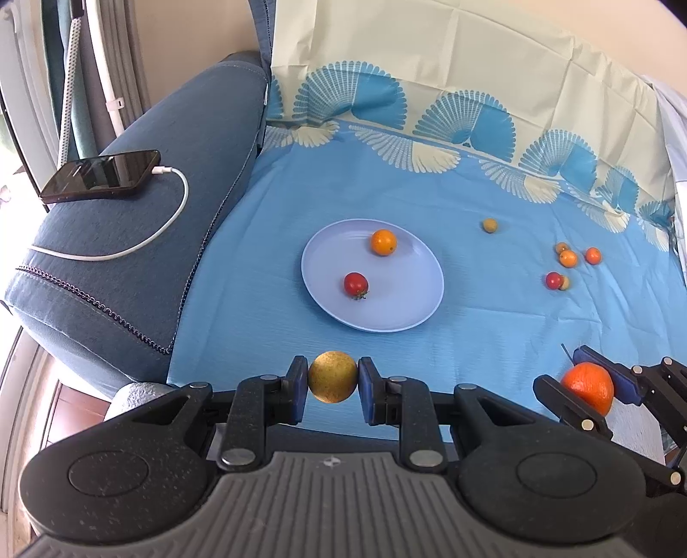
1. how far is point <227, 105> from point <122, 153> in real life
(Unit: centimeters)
about 24.4 centimetres
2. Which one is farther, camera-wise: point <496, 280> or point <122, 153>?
point <496, 280>
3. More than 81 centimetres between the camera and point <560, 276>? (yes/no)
no
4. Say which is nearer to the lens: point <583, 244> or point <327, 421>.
point <327, 421>
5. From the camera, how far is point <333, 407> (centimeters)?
about 33.3 centimetres
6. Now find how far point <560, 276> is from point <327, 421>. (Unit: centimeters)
about 45.9 centimetres
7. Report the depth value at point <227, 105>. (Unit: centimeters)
about 47.8 centimetres
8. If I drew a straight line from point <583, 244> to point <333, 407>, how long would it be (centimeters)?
about 64.0 centimetres
